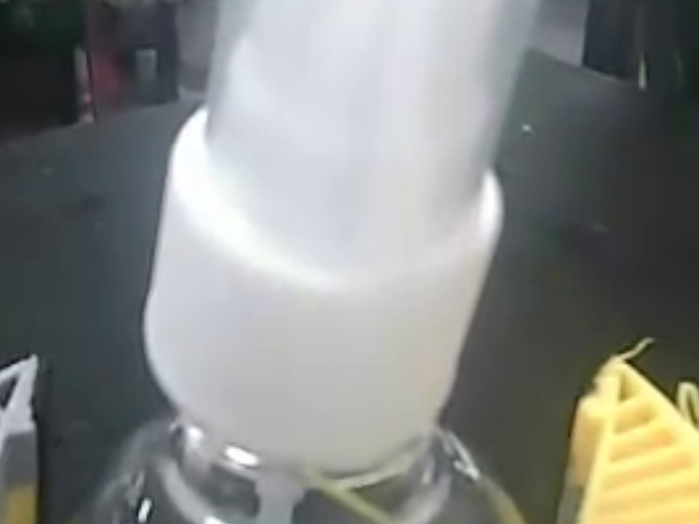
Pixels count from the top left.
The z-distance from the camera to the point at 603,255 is 36.1 cm.
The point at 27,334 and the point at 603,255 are 16.8 cm apart.
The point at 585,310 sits 33.0 cm from the camera.
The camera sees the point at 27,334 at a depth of 29.8 cm.
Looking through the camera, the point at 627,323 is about 32.6 cm away.
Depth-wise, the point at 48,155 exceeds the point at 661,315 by 6.8 cm.
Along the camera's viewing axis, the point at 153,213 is 36.6 cm out.
